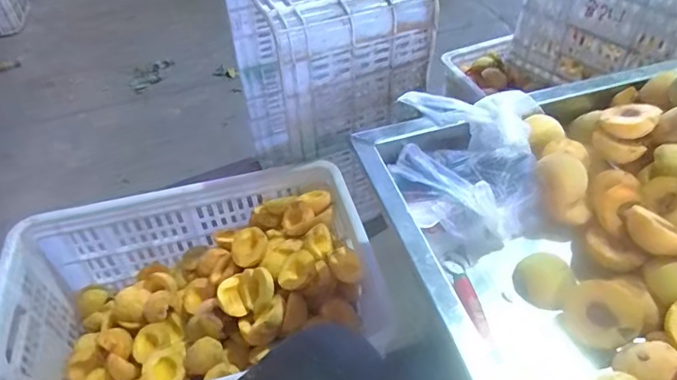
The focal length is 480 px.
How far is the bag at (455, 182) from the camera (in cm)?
57.6
